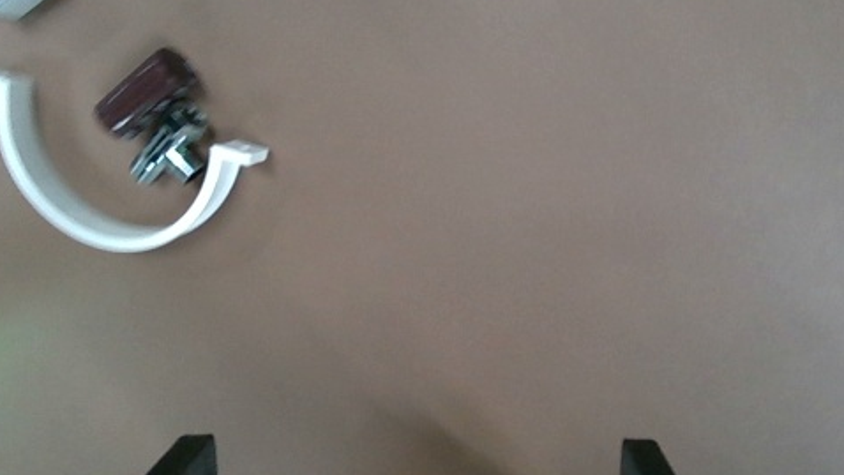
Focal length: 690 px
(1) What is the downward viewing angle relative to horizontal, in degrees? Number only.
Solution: 67
